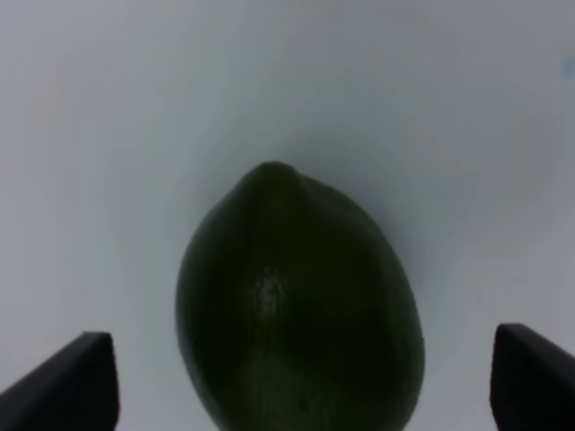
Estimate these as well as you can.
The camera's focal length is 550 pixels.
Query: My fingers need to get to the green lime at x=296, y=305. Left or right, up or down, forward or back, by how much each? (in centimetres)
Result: About 0.1 centimetres to the left, 1.1 centimetres up and 0.2 centimetres forward.
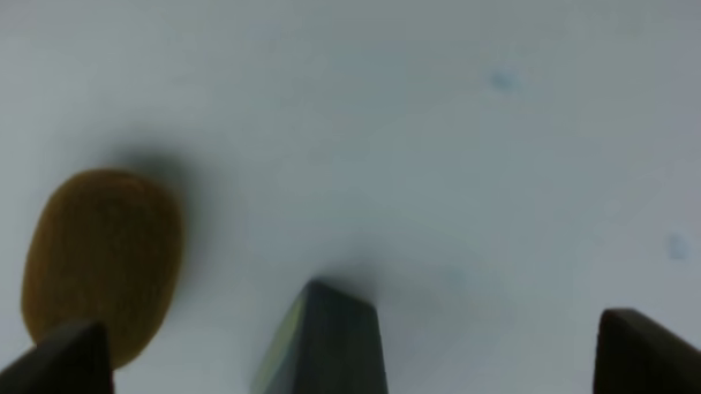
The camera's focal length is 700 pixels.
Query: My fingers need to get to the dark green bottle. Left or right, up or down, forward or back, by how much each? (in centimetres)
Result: About 0.4 centimetres to the left, 7.0 centimetres down and 8.5 centimetres forward.
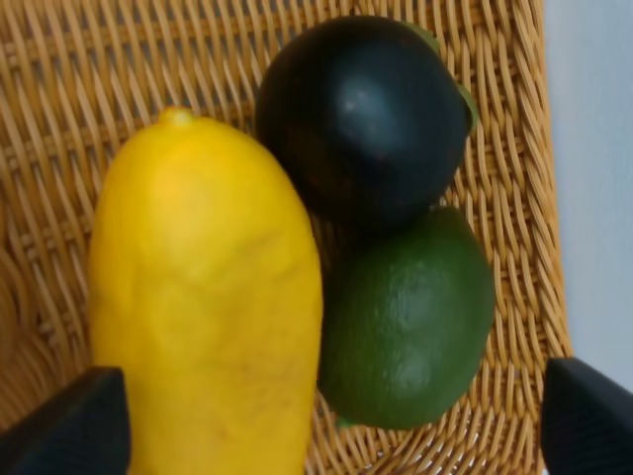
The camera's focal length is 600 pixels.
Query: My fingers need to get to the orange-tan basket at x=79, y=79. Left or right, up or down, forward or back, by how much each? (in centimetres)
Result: About 6.5 centimetres to the left, 5.0 centimetres up and 7.1 centimetres forward.
